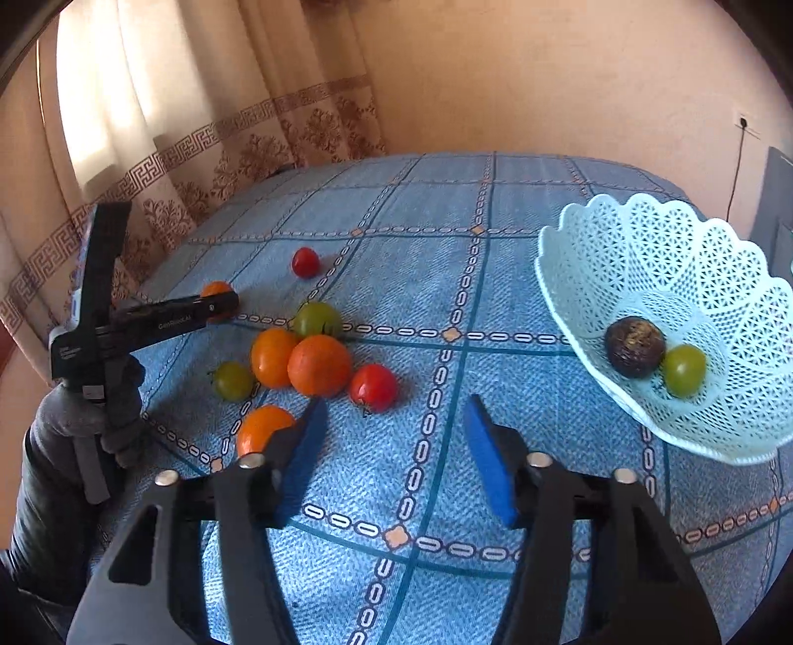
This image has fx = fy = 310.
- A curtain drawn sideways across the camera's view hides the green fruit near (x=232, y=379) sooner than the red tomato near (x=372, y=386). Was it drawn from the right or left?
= left
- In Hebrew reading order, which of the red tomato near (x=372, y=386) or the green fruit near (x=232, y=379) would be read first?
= the red tomato
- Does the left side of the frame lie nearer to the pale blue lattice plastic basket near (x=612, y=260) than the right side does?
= no
